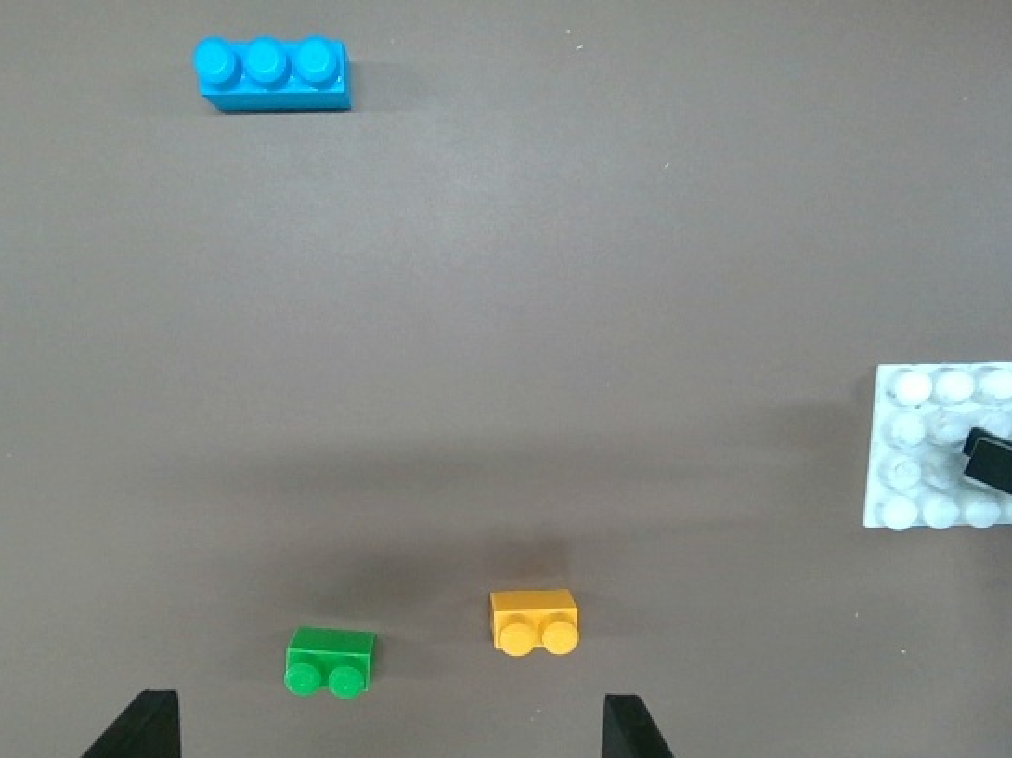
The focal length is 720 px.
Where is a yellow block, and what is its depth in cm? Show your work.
Position in the image: (537, 623)
Opposite edges: (490, 624), (577, 620)
Size in pixels = √((577 - 490)² + (624 - 620)²) = 87 px
Physical size ≈ 6.5 cm
Distance = focal length × physical size / size in pixels = 720 × 6.5 / 87 = 53.8 cm
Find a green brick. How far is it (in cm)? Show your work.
Position in the image: (333, 660)
Opposite edges: (287, 659), (372, 666)
Size in pixels = √((372 - 287)² + (666 - 659)²) = 85 px
Physical size ≈ 6.3 cm
Distance = focal length × physical size / size in pixels = 720 × 6.3 / 85 = 53.4 cm
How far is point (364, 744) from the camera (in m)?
0.59
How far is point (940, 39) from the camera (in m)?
0.49
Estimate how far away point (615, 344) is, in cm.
53.2
